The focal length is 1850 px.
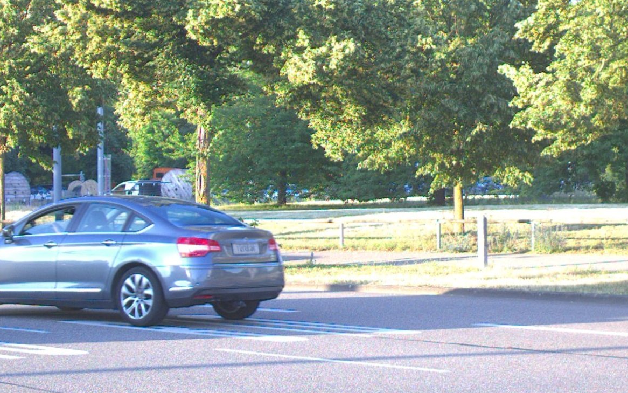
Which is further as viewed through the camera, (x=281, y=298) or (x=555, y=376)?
(x=281, y=298)

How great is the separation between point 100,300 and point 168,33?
41.0 feet

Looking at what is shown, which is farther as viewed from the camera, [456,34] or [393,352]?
[456,34]

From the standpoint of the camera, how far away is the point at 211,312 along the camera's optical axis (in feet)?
66.7

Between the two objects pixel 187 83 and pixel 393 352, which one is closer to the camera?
pixel 393 352

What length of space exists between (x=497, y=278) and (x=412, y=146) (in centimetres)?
1001

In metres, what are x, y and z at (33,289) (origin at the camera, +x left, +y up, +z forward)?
(3.30, -1.09, 21.78)

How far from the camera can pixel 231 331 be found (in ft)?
65.7

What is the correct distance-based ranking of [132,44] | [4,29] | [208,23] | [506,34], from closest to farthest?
1. [208,23]
2. [132,44]
3. [506,34]
4. [4,29]

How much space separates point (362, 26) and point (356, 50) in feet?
4.14

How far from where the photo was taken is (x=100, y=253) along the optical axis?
21189 millimetres

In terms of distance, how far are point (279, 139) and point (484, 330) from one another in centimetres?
5800

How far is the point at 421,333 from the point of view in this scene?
19.8 m

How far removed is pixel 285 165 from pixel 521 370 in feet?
206

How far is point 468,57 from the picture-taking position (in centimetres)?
3949

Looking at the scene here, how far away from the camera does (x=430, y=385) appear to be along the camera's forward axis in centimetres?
1438

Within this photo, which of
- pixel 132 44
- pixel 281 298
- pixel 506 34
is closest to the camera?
pixel 281 298

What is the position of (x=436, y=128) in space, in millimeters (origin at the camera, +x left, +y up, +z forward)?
(-2518, 1390, 37957)

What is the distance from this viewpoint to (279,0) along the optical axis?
32249mm

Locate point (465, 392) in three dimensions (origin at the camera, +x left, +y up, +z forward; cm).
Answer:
(-114, -146, 1388)

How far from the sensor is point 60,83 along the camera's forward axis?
45.9 meters

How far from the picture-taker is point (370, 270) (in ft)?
107

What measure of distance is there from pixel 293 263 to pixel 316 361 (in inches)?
161
